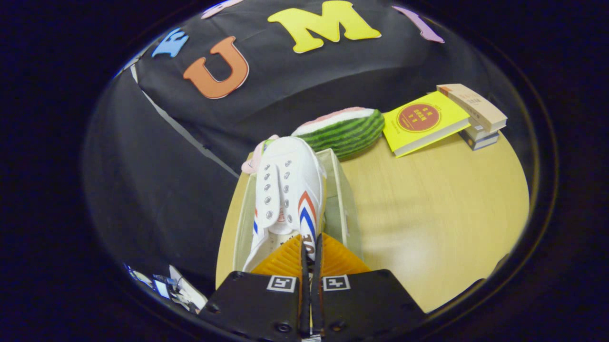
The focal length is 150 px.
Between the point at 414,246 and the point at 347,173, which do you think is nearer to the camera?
the point at 414,246

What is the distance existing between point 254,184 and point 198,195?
69.8cm

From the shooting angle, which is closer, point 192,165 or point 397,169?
point 397,169

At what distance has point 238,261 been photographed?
201mm

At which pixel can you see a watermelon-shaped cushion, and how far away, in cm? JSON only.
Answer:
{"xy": [348, 130], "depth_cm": 36.8}

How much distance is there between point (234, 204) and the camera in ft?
1.875

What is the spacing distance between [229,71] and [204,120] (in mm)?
349

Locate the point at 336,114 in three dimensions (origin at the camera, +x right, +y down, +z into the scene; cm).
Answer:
(7.6, -18.6, 39.1)

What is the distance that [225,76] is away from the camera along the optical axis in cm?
44.4

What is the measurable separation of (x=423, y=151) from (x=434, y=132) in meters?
0.088

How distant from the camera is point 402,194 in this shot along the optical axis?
31.5 centimetres

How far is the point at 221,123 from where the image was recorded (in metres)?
0.654

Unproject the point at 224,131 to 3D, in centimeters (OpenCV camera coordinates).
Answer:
(-44.9, -25.2, 70.1)

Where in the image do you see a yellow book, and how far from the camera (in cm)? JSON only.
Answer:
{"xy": [423, 121], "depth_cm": 31.1}

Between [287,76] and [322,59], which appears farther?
[287,76]

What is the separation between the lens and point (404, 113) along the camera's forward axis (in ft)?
1.226

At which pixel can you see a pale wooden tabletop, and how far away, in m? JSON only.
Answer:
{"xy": [428, 214], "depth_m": 0.252}

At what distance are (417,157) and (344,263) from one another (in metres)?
0.404

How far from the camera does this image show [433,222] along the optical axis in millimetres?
235

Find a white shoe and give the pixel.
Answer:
(288,190)

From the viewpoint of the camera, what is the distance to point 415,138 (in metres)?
0.320

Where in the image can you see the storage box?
[343, 209]
